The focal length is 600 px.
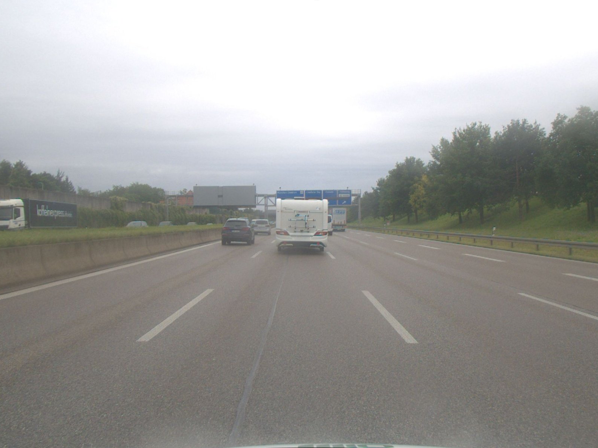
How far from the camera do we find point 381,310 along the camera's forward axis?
10621 mm

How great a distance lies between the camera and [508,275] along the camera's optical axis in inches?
720

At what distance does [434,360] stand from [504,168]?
234ft

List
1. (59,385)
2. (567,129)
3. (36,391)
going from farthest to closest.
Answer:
1. (567,129)
2. (59,385)
3. (36,391)

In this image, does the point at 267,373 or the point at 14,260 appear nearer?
the point at 267,373

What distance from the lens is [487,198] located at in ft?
260

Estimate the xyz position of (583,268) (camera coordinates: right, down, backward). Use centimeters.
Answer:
(1013, 151, -2124)

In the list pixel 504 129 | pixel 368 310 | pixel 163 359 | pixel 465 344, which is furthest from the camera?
pixel 504 129

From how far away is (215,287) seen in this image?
14.2m

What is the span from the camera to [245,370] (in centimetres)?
633

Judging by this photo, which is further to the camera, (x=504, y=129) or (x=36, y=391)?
(x=504, y=129)

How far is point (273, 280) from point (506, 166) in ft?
206

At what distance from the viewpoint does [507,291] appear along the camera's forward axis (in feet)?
45.7

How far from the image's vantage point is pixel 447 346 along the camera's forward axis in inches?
297

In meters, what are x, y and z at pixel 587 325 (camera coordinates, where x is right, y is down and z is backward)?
(4.46, 1.50, -9.23)

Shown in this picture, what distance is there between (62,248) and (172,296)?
588 cm

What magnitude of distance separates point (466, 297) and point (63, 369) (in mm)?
8503

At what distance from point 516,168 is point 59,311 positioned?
212 feet

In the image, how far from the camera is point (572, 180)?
165ft

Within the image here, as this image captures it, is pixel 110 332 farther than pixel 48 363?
Yes

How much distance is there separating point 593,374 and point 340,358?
2.66m

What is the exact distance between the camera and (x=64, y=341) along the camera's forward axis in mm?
7602

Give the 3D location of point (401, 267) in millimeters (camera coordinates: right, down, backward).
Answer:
(3616, 1450, -21139)
